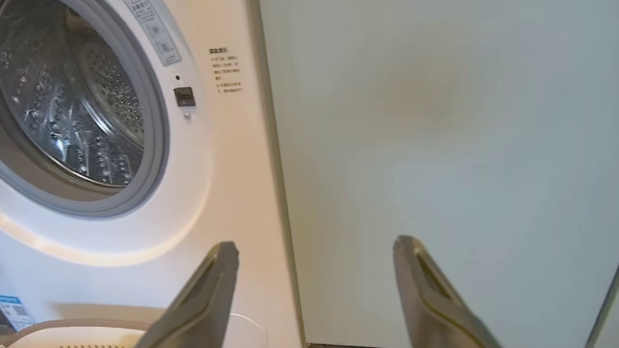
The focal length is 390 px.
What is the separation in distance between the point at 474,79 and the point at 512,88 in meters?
0.038

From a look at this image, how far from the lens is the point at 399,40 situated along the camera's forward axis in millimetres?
376

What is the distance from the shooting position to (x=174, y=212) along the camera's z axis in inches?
21.21

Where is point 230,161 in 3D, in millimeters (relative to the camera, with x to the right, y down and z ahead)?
(-95, -15, 465)

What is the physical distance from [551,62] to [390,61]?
0.151 metres

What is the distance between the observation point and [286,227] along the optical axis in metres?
0.508

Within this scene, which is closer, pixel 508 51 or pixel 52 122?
pixel 508 51

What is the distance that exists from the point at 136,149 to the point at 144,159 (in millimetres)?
41

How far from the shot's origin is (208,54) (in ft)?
1.342

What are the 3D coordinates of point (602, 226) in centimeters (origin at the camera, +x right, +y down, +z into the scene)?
(34.0, 6.1, 42.7)

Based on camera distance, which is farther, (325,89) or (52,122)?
(52,122)

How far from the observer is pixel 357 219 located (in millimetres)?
475

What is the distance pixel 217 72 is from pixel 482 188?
319 mm

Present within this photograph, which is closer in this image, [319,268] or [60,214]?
[319,268]

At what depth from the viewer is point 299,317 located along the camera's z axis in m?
0.581

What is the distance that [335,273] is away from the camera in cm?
52.1

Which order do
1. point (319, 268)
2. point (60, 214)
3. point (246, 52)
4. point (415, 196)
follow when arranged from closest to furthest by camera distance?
1. point (246, 52)
2. point (415, 196)
3. point (319, 268)
4. point (60, 214)

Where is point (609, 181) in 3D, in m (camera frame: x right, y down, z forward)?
(0.325, 0.008, 0.402)

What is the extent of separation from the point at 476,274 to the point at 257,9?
0.409 m

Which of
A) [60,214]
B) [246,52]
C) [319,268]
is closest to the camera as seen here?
[246,52]

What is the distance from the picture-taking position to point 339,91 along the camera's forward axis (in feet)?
1.335

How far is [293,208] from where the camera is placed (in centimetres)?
48.2

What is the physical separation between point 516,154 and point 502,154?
14 millimetres
